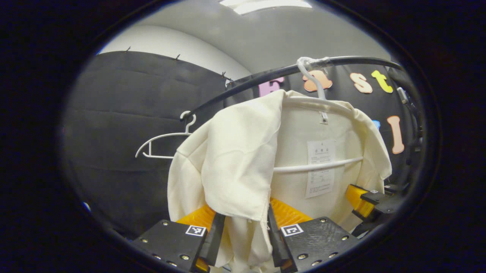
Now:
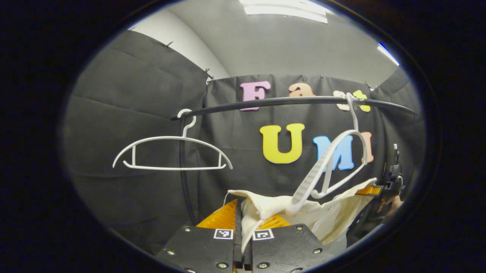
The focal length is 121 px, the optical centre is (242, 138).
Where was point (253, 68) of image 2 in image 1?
[273, 63]
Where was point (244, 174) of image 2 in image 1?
hidden
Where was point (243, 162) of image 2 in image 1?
hidden
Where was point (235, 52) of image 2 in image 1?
[250, 51]
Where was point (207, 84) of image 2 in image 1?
[227, 86]
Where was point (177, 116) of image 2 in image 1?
[180, 117]
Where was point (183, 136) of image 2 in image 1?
[185, 132]
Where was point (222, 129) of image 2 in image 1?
hidden
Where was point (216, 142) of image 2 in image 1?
hidden
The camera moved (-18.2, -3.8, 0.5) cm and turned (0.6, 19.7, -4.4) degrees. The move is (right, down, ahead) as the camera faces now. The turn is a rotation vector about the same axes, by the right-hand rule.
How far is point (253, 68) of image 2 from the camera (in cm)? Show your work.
In image 1: (273, 63)
Lens distortion: too large to triangulate
Estimated depth ≈ 210.5 cm
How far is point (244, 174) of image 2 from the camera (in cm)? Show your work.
In image 1: hidden, so can't triangulate
Estimated depth ≈ 83.9 cm
